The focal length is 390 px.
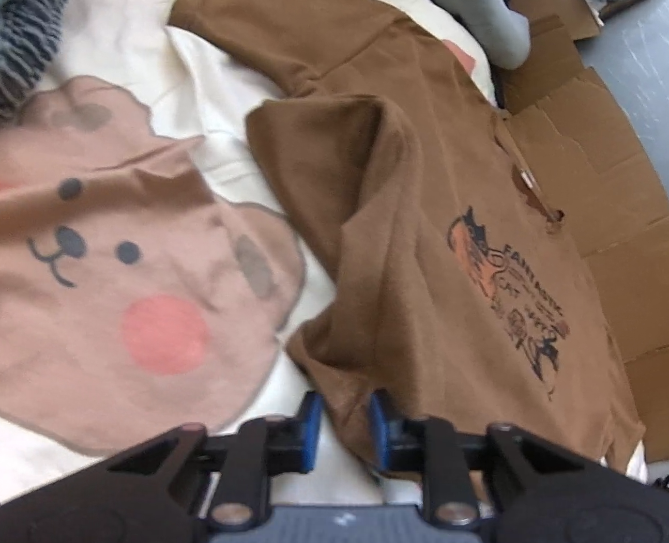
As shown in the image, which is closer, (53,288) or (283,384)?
(53,288)

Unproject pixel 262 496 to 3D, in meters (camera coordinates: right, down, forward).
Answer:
(-0.014, 0.041, 0.060)

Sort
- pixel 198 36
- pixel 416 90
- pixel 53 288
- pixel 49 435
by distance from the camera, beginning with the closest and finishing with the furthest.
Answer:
1. pixel 49 435
2. pixel 53 288
3. pixel 198 36
4. pixel 416 90

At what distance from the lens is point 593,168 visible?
0.516 meters

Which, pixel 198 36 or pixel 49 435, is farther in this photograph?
pixel 198 36

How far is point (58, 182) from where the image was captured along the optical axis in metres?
0.117

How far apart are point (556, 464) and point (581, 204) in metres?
0.628

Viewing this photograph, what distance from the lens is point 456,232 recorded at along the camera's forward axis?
0.274m

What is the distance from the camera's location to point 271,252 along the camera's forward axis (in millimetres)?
185

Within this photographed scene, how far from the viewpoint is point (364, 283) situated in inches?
6.14

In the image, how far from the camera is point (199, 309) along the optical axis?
152 mm

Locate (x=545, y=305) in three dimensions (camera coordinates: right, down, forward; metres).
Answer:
(0.218, 0.032, 0.346)

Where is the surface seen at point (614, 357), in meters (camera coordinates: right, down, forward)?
(0.444, 0.127, 0.466)

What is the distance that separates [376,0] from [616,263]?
54.0cm

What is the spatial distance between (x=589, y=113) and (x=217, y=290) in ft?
2.143

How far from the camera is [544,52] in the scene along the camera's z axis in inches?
20.09

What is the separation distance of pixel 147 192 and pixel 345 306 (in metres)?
0.100

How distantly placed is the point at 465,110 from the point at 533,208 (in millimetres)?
148

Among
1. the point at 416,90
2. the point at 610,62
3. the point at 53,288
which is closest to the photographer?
the point at 53,288

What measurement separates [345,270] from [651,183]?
60.1 centimetres

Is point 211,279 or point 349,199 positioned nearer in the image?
point 211,279

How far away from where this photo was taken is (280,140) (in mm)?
188

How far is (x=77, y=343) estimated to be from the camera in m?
0.117
